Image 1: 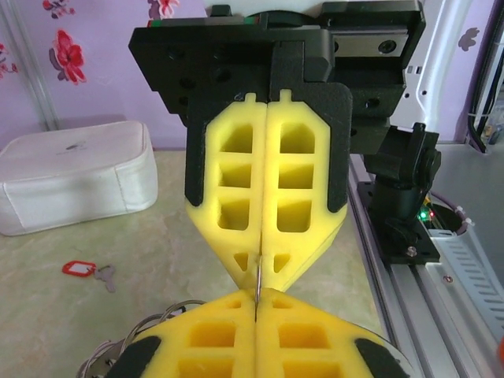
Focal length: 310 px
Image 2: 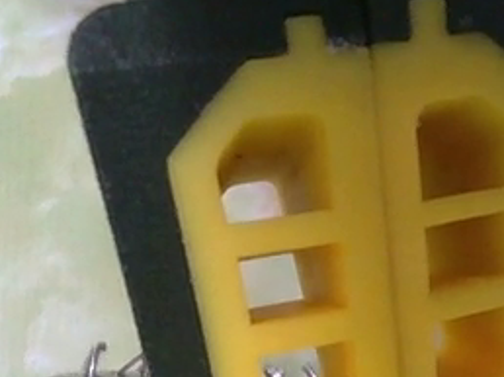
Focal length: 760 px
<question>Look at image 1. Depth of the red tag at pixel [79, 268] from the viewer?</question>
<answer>41 cm.</answer>
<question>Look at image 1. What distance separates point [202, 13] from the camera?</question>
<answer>65 cm.</answer>
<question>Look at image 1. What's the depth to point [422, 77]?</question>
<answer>35 cm.</answer>
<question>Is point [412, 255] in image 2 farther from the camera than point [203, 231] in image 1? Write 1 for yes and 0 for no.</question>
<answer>0</answer>
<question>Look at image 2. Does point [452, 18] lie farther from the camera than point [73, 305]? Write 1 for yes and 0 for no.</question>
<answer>0</answer>
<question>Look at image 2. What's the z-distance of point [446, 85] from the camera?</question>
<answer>7 cm.</answer>
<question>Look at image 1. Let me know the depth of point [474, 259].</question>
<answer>39 cm.</answer>
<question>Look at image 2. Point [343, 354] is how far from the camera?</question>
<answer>8 cm.</answer>
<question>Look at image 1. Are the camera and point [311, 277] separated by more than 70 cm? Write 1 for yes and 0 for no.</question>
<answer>0</answer>
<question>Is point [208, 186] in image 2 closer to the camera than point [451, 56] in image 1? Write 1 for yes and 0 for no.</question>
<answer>1</answer>
